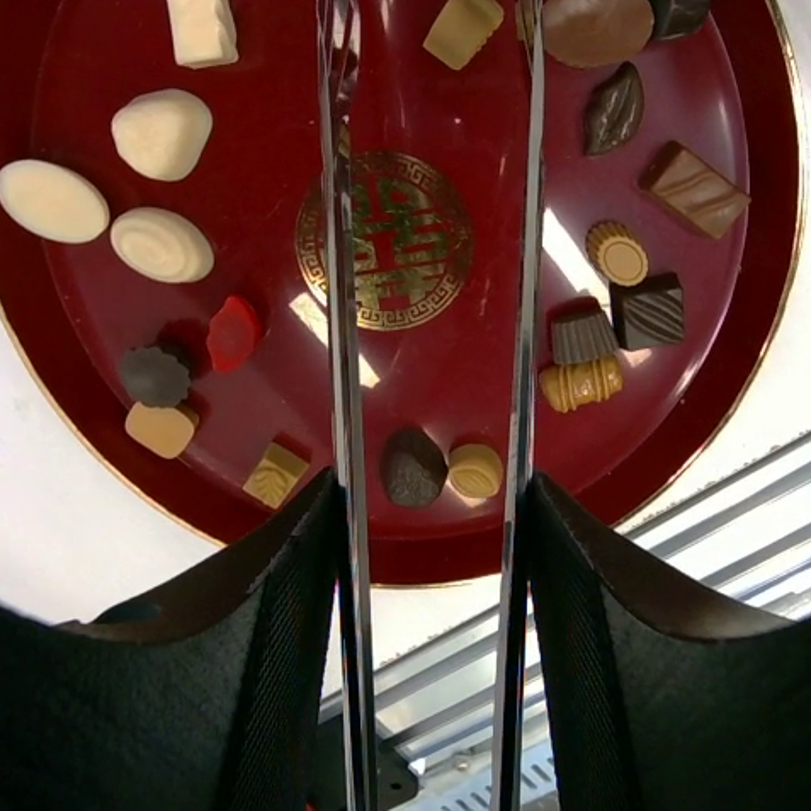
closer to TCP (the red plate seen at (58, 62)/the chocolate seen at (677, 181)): The chocolate.
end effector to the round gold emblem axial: 13.7 centimeters.
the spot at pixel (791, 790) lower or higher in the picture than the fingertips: Lower.
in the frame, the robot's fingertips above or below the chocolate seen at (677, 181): Below.
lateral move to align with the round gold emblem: Left 0.8 centimeters.
